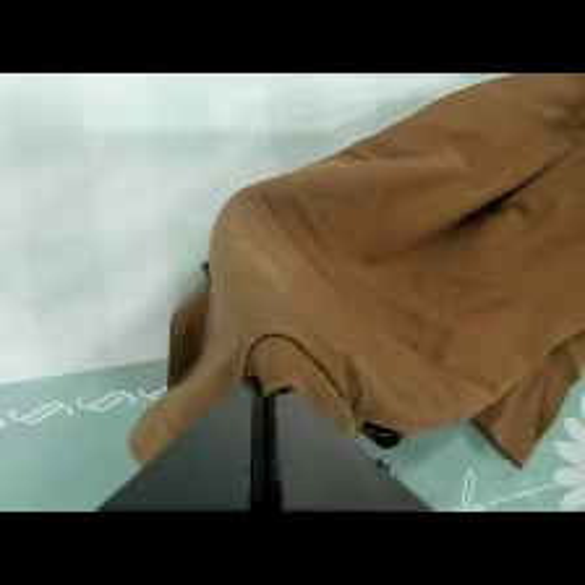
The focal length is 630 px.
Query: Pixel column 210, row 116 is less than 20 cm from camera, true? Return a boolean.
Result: False
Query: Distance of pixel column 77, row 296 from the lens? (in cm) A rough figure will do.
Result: Roughly 35 cm.
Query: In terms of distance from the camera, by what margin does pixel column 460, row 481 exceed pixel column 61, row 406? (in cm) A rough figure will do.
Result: Roughly 8 cm.
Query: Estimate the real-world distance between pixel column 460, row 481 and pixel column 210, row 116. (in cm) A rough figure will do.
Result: Roughly 29 cm.
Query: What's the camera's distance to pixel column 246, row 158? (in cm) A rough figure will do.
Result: Roughly 39 cm.
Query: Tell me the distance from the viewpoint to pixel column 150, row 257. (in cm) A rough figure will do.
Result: Roughly 37 cm.
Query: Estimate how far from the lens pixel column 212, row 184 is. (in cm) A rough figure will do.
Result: Roughly 38 cm.
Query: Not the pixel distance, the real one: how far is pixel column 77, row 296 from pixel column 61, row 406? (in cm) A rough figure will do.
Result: Roughly 6 cm.
